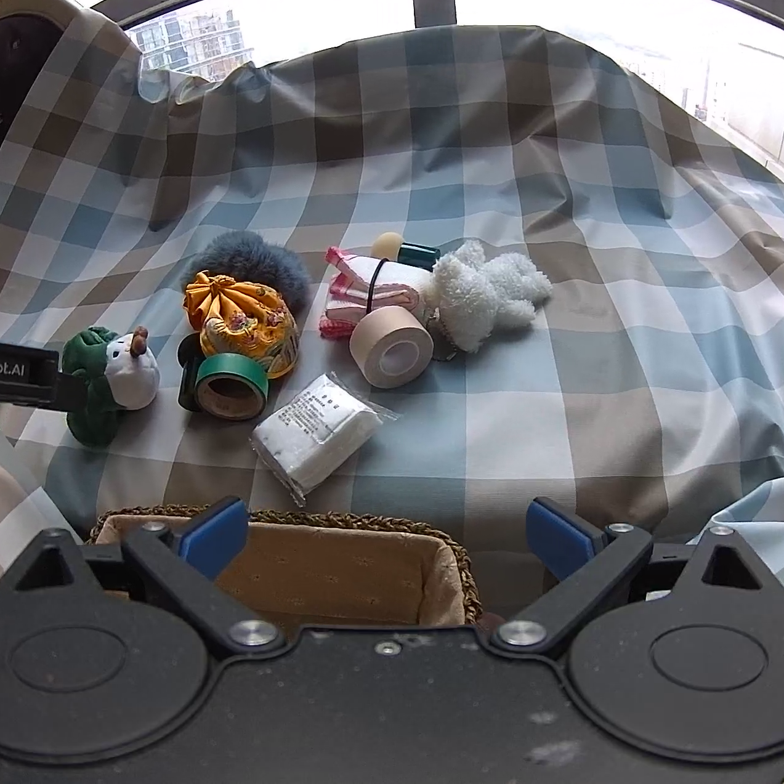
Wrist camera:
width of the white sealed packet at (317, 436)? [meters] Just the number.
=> 0.06
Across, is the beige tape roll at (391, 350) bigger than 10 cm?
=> No.
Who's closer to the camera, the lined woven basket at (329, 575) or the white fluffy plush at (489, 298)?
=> lined woven basket
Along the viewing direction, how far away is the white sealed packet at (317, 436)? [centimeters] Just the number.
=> 25
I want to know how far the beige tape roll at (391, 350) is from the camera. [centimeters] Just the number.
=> 28
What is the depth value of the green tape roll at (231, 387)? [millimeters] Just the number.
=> 286
